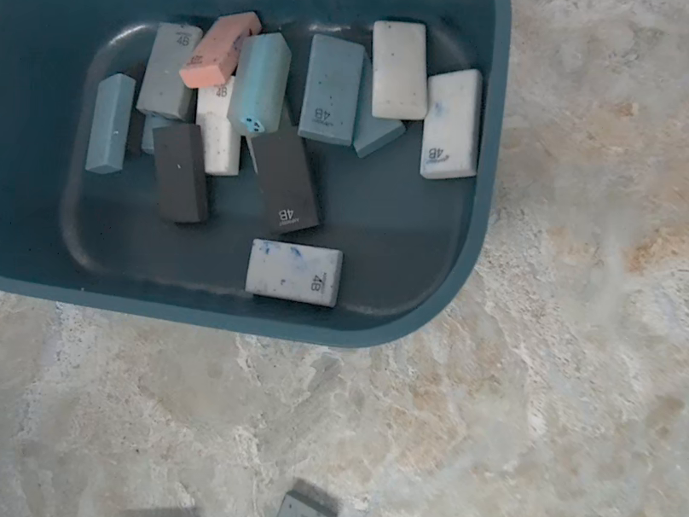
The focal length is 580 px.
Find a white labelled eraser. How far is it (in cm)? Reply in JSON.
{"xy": [292, 271], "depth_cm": 27.1}
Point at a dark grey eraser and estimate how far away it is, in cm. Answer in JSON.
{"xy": [178, 143], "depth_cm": 28.0}
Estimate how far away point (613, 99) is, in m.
0.258
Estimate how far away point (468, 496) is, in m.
0.250
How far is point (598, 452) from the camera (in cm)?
24.0
